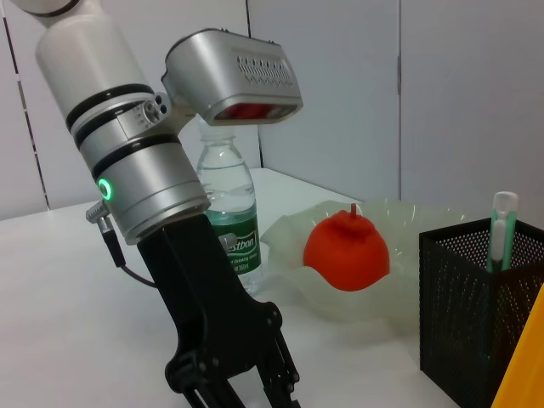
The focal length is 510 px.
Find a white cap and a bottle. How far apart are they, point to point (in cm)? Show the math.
White cap: pixel (210, 133), depth ≈ 47.5 cm
Bottle: pixel (222, 167), depth ≈ 48.4 cm
Difference across the image ≈ 3.2 cm
Depth difference = 48.4 − 47.5 = 0.9 cm
Straight-line distance = √(difference across the image² + depth difference²) = √(3.2² + 0.9²) = 3.3 cm
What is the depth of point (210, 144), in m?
0.482
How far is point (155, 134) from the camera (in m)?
0.312
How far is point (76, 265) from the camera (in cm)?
63.3
